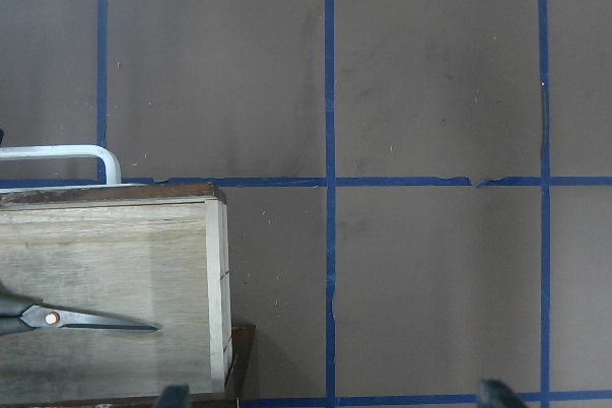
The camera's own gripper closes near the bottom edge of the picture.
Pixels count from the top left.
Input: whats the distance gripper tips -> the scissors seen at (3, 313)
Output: The straight-line distance between the gripper tips and the scissors seen at (3, 313) is 31.2 centimeters.
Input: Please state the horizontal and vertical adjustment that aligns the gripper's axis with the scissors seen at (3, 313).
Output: Aligning the claw with the scissors seen at (3, 313) in the tool frame takes 23.9 centimeters left and 3.2 centimeters down.
